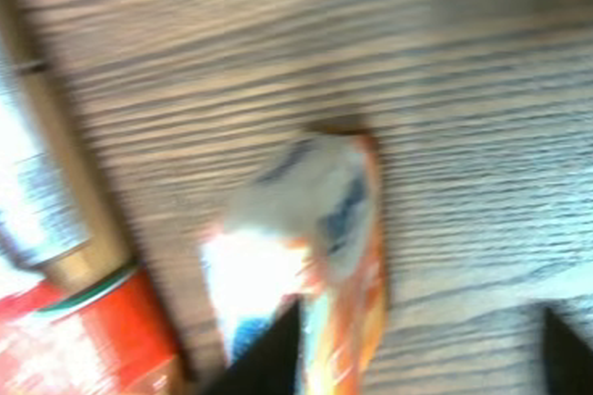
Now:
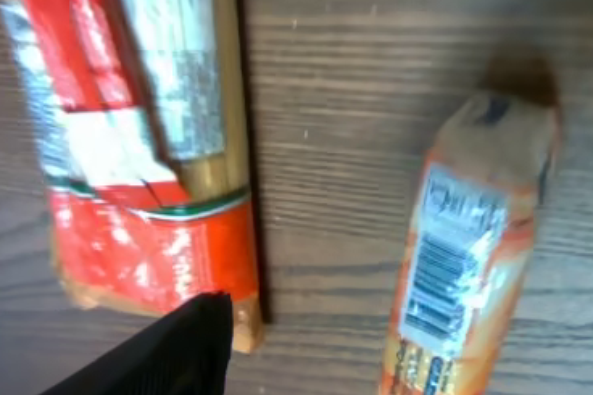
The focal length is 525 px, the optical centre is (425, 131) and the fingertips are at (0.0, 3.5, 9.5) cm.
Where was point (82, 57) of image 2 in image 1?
out of view
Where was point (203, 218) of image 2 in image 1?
[89, 305]
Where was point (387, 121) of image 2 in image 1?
[233, 176]
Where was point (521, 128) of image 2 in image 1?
[313, 171]
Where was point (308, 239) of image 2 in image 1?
[205, 296]
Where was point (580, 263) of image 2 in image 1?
[442, 268]
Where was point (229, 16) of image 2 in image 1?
[52, 115]
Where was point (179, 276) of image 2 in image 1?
[84, 364]
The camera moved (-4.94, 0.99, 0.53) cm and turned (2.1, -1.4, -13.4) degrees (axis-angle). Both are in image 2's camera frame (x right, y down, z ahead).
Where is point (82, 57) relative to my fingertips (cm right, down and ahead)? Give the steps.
In image 1: out of view, so can't triangulate
Depth by eye ≈ 14.5 cm
Right of the camera = (x − centre x) × depth ÷ focal length = (82 − 425) × 14.5 ÷ 525 = -9.5 cm
Down from the camera = (y − centre y) × depth ÷ focal length = (57 − 131) × 14.5 ÷ 525 = -2.0 cm
From the fingertips = (right, down, depth) − fingertips = (-9.5, -2.0, 14.5) − (0.0, 3.5, 9.5) = (-9.5, -5.5, 5.0) cm
Between the fingers? no
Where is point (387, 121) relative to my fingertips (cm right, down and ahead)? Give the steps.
In image 1: (233, 176)
Lens distortion: small
With the camera's turn undone = (233, 176) rotated by (-2.1, 1.4, 13.4) degrees = (240, 151)
Parallax in x = 240 − 387 = -147 px
Pixels from centre = 240 − 425 = -185 px
Depth = (focal length × move right − pixels from centre × move ahead) ÷ parallax = (525 × (-4.94) − (-185) × 0.53) ÷ (-147) = (-2593.5 − (-98.05)) ÷ (-147) = -2495.45 ÷ (-147) = 17.0 cm
Right of the camera = (x − centre x) × depth ÷ focal length = (387 − 425) × 17.0 ÷ 525 = -1.2 cm
Down from the camera = (y − centre y) × depth ÷ focal length = (121 − 131) × 17.0 ÷ 525 = -0.3 cm
From the fingertips = (right, down, depth) − fingertips = (-1.2, -0.3, 17.0) − (0.0, 3.5, 9.5) = (-1.2, -3.8, 7.5) cm
Between the fingers? no
